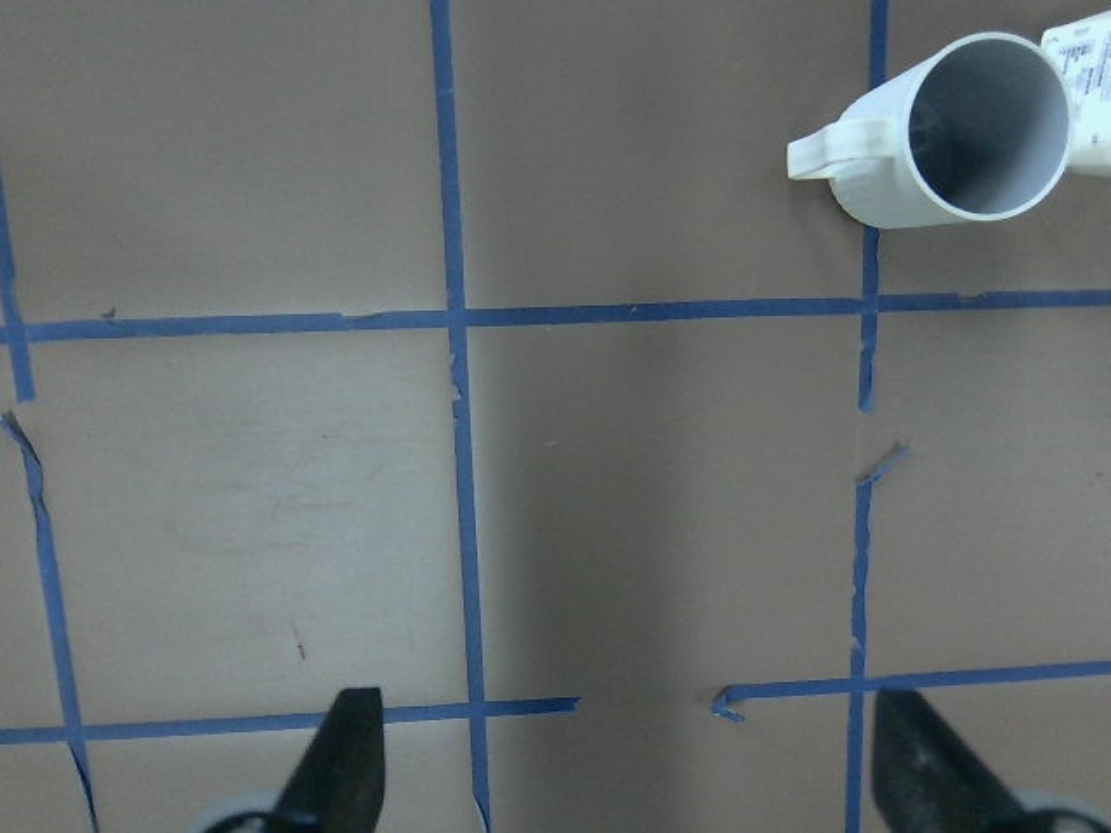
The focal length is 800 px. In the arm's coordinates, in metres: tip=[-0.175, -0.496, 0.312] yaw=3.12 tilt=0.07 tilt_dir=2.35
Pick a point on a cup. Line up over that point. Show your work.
Cup: pixel (959, 139)
Where the gripper would land: (554, 434)
Gap right in the image ≈ 0.229 m
Gap up in the image ≈ 0.167 m
Image right, in the arm's axes = (cos(yaw), sin(yaw)) = (cos(3.12), sin(3.12)) = (-1.000, 0.022)
Image up, in the arm's axes = (-sin(yaw), cos(yaw)) = (-0.022, -1.000)
Move = gap right * image right + gap up * image up = 0.229 * (-1.000, 0.022) + 0.167 * (-0.022, -1.000) = (-0.233, -0.162) m
Target = tip + move = (-0.175, -0.496) + (-0.233, -0.162) = (-0.408, -0.658) m
Length of the move = sqrt((-0.233)^2 + (-0.162)^2) = 0.284 m
Already lined up (within 0.02 m)? 0.284 >= 0.02, so no
